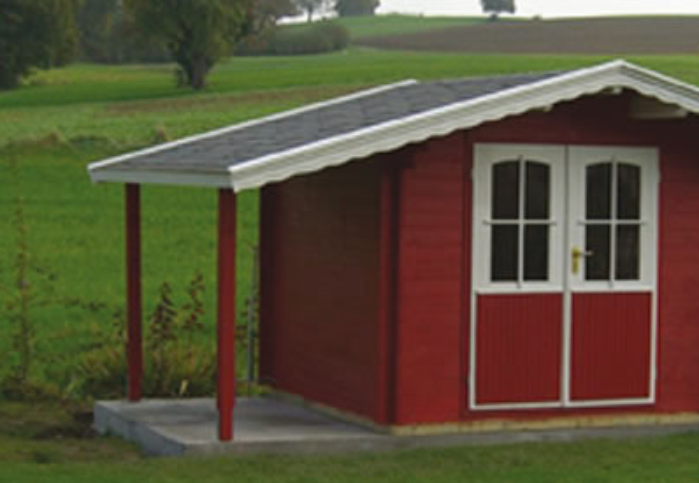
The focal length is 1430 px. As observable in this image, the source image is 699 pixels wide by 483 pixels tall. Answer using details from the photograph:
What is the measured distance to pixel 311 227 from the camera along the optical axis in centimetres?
1161

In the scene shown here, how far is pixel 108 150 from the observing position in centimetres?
3418

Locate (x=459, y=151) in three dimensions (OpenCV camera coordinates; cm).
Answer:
(81, -66, 1054)

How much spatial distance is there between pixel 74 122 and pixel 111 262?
2332 cm

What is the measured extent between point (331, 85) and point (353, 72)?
22.1ft

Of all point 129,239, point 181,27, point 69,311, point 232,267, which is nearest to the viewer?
point 232,267

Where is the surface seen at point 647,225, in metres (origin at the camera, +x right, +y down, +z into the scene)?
(2.33, -0.12, 11.16)

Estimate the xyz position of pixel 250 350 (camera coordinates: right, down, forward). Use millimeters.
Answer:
(-875, 960, 12723)

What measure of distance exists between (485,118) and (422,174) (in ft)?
2.25

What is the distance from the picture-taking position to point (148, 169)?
1080 centimetres

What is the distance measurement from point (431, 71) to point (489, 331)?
47.3 m

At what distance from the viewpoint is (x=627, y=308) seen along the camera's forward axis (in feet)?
36.7

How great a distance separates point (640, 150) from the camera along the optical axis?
1112 cm

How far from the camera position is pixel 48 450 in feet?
35.0

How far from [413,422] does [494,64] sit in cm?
5001

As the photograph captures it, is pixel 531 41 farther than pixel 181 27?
Yes

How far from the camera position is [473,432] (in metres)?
10.7

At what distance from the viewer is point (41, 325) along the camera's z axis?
16.8 metres

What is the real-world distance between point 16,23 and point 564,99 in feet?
188

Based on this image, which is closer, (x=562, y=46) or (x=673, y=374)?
(x=673, y=374)

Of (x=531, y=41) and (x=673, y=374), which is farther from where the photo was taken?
(x=531, y=41)

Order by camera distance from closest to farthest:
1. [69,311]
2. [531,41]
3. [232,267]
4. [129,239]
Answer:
[232,267], [129,239], [69,311], [531,41]

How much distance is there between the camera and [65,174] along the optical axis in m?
31.5
